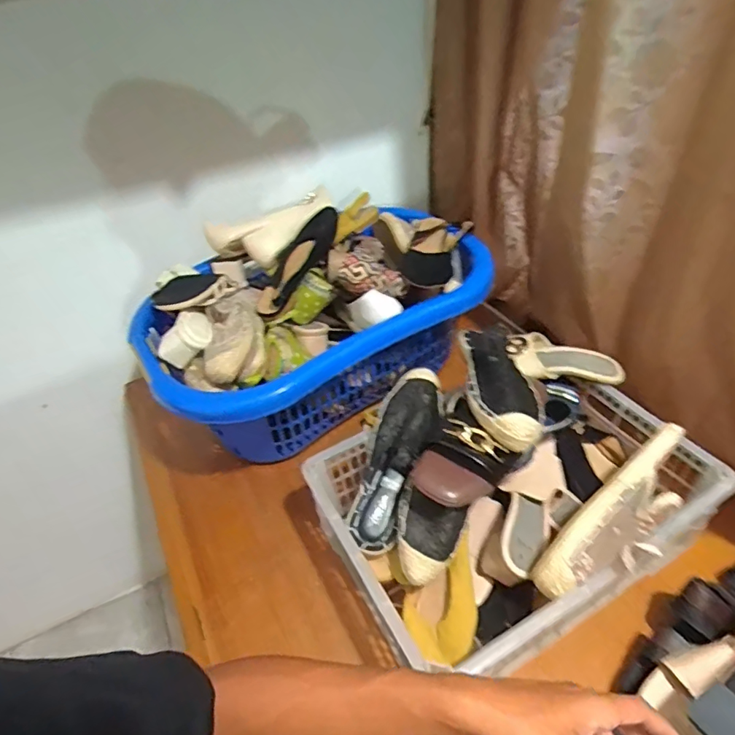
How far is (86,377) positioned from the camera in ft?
3.291

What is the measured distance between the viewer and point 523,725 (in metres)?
0.319

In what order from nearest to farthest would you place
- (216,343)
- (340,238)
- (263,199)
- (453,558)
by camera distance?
1. (453,558)
2. (216,343)
3. (340,238)
4. (263,199)

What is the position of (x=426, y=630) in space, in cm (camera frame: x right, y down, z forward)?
(7.1, 31.3, 58.3)

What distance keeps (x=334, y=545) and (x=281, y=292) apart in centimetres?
39.6

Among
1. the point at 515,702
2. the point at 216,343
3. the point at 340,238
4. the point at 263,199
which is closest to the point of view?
the point at 515,702

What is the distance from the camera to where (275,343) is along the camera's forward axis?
2.402 feet

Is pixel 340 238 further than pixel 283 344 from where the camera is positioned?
Yes

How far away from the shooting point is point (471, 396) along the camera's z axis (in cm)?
56.3

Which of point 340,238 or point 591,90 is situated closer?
point 591,90

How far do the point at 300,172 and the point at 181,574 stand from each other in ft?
2.557

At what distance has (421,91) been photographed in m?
0.966

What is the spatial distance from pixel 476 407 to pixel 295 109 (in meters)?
0.681

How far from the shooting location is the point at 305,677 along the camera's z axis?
1.197ft

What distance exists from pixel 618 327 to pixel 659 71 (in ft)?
1.139

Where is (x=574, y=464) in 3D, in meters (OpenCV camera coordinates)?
(0.292, 0.136, 0.689)

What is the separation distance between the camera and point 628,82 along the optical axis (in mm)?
552

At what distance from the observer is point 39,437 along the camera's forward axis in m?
1.039

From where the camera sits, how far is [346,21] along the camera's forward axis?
0.818m

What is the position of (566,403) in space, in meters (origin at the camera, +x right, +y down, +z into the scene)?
(0.272, 0.049, 0.671)

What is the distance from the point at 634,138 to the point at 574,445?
40.4 centimetres

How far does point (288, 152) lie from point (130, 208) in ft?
1.043

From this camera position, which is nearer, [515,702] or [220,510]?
[515,702]
